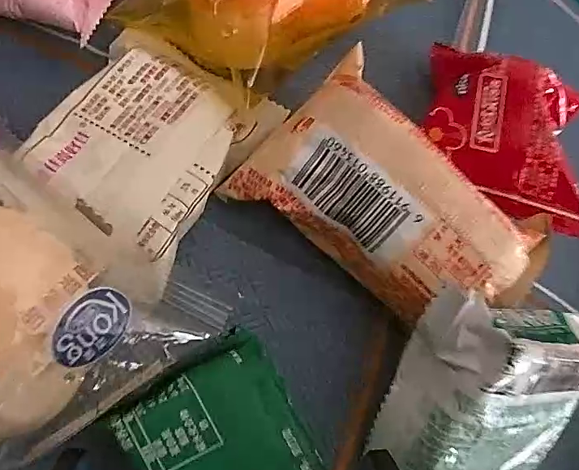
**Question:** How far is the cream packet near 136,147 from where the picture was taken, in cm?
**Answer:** 13.3 cm

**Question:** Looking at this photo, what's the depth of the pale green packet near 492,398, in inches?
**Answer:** 4.4 in

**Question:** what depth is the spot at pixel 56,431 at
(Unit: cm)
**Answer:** 9.3 cm

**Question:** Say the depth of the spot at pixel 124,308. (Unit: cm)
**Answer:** 9.8 cm

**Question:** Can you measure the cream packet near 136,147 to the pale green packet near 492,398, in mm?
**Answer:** 114 mm

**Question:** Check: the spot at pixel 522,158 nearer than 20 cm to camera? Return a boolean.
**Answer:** true

